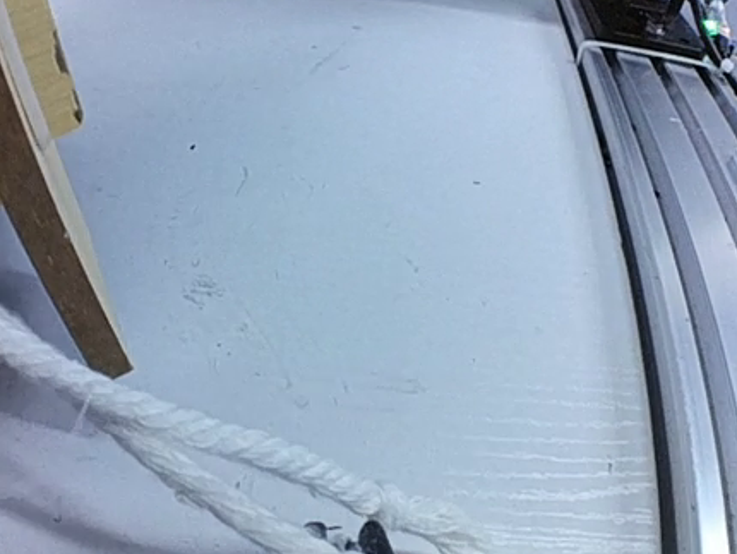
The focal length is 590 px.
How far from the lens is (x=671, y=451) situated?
0.470 feet

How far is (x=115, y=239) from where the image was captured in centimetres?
20.1

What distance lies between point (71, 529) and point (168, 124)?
18.4 centimetres

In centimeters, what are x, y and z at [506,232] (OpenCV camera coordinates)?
(5.0, -1.6, 20.7)

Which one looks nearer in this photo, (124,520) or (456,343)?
(124,520)

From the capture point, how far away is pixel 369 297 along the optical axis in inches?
7.29

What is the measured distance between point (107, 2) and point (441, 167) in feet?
0.992

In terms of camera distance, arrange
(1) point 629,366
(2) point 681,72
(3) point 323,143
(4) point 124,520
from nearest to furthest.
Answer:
(4) point 124,520 < (1) point 629,366 < (3) point 323,143 < (2) point 681,72

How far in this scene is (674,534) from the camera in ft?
0.420

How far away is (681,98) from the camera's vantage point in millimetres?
267

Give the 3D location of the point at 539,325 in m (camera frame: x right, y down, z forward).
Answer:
(0.053, 0.015, 0.179)

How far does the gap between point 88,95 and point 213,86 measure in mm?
69

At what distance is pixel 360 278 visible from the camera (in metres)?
0.191

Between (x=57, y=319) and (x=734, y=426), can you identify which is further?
(x=57, y=319)

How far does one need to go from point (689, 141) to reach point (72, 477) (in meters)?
0.276

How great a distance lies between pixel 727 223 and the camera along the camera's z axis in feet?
0.658

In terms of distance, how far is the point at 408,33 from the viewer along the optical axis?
0.322m

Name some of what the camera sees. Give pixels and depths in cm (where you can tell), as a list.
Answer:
- aluminium rail (707, 273): 18.2 cm
- white rope (209, 436)
